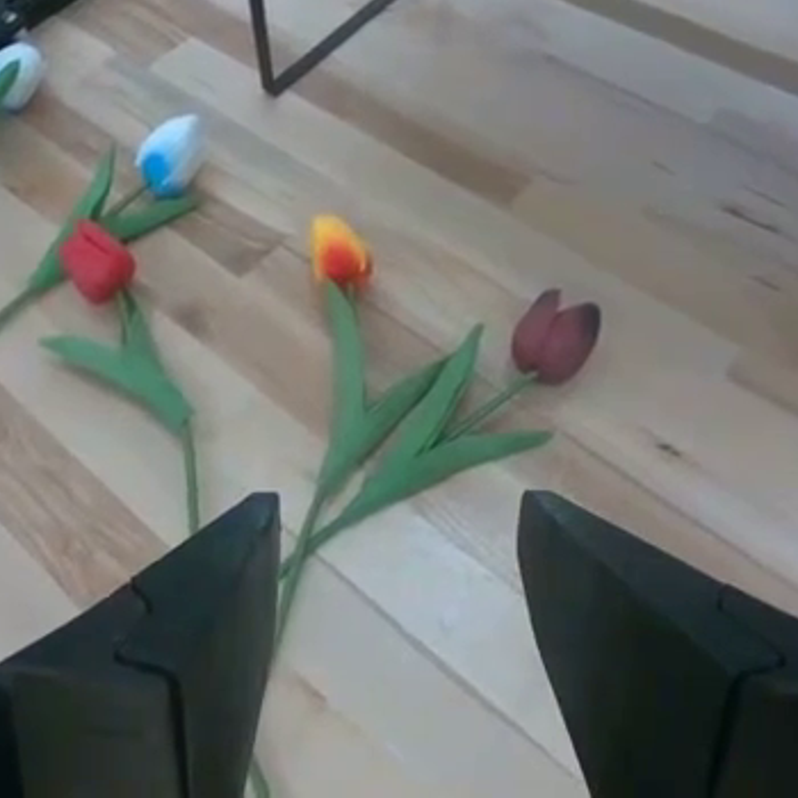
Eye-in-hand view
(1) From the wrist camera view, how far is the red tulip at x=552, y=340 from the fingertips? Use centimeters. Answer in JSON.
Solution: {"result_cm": 26.3}
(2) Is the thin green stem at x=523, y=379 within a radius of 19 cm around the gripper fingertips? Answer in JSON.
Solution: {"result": false}
